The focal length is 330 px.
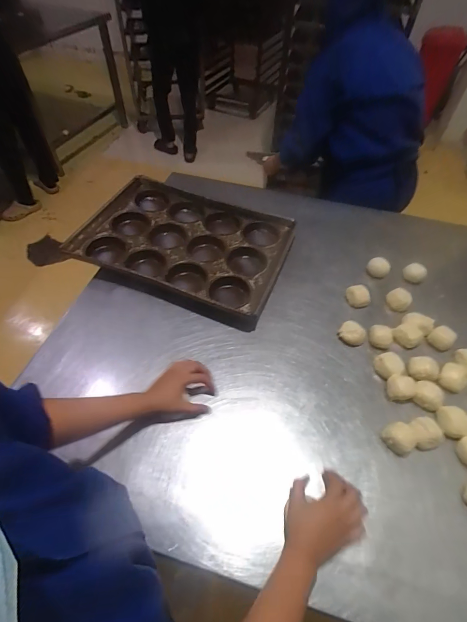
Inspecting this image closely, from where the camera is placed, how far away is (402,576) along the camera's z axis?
0.500 meters

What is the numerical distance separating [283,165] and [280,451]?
3.883 ft

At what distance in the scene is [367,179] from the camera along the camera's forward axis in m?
1.228

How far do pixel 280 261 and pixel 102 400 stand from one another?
1.771ft

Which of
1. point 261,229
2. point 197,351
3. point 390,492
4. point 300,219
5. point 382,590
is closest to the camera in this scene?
point 382,590

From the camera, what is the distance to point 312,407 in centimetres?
66.5

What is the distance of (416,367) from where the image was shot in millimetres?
708

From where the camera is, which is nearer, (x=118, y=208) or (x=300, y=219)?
(x=118, y=208)

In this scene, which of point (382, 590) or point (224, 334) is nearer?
point (382, 590)

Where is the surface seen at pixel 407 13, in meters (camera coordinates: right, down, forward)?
(0.888, -1.523, 1.687)

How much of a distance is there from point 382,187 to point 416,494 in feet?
3.400

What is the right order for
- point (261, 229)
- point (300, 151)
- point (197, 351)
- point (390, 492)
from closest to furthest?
point (390, 492)
point (197, 351)
point (261, 229)
point (300, 151)

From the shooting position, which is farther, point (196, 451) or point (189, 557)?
point (196, 451)

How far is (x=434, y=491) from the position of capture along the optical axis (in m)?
0.581

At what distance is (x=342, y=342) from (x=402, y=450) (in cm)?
25.2

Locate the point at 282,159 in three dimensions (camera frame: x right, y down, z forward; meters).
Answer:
(0.203, -0.628, 1.369)

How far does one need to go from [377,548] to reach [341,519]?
0.086 metres

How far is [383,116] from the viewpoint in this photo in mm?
1099

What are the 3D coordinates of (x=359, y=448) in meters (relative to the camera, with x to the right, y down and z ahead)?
(0.235, 0.256, 0.615)

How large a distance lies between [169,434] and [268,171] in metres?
1.387

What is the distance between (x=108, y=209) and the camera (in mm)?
1044

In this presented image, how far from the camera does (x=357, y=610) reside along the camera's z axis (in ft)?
1.559

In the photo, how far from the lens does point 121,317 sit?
817 millimetres
